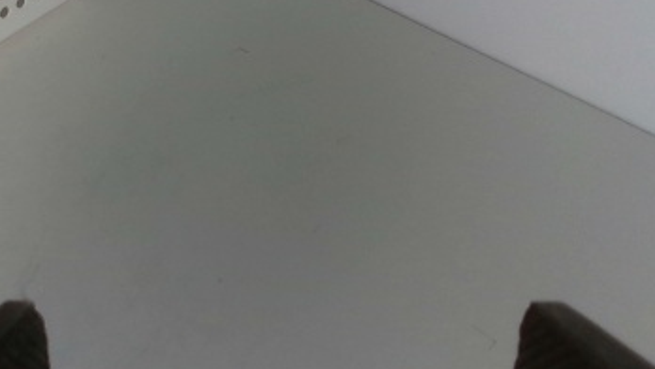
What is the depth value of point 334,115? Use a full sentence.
The camera's distance to point 334,115 comes out to 22.9 in.
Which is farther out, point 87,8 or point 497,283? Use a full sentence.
From the camera's viewpoint, the farther of point 87,8 and point 497,283 is point 87,8.
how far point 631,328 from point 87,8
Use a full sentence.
Measured in 3D, the distance from point 631,328 to point 87,8 is 17.3 in.
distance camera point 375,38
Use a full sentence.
The distance from the camera to point 375,38 is 25.4 in.
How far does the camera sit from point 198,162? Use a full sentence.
Seen from the camera, point 198,162 lies at a depth of 21.3 in.
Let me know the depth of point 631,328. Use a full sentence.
The camera is separated from point 631,328 by 19.0 in.
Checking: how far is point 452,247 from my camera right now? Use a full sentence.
In this image, the depth of point 452,247 is roughly 20.1 in.
